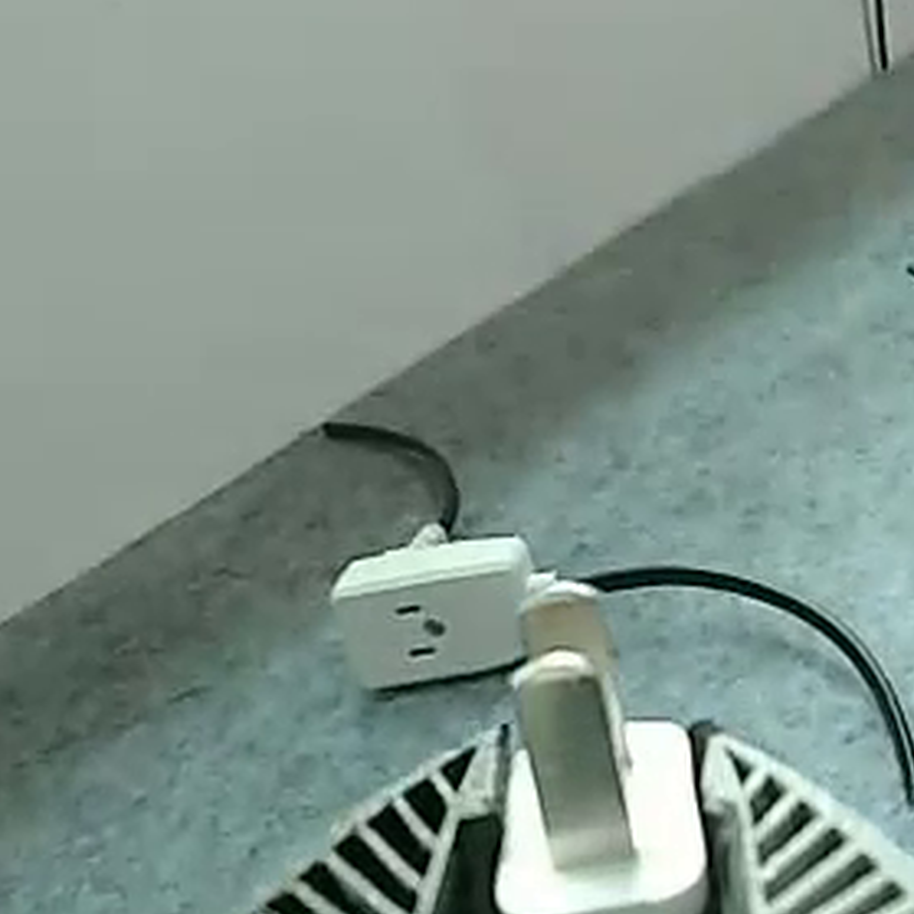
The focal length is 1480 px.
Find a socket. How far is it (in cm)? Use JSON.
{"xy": [427, 614], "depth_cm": 37.3}
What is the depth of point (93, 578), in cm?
48.8
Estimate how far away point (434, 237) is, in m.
0.560
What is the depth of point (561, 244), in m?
0.603
